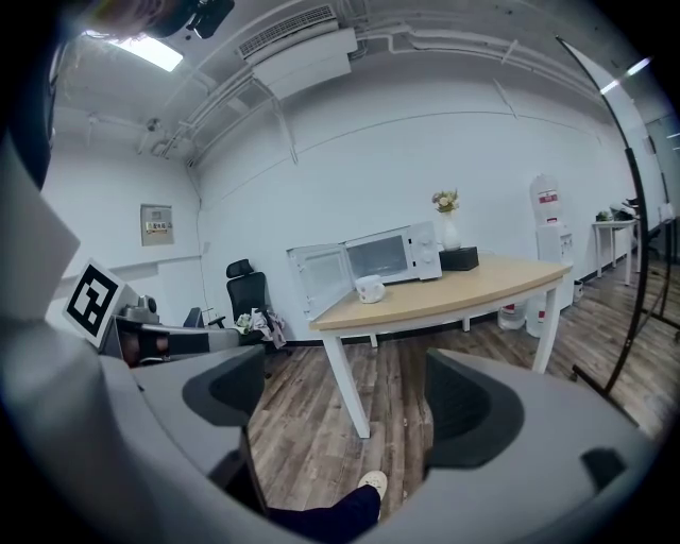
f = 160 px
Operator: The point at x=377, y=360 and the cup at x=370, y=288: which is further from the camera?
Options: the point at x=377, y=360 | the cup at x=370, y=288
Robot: the point at x=377, y=360
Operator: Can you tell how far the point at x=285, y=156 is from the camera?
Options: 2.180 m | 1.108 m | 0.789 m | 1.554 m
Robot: 1.554 m
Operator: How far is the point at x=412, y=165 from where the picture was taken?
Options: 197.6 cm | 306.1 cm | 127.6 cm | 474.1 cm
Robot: 127.6 cm
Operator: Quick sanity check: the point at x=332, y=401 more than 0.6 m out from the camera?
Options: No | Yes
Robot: Yes
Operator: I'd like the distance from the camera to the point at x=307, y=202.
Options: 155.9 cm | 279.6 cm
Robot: 155.9 cm
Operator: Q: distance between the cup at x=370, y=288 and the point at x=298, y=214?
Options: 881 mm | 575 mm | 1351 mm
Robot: 1351 mm
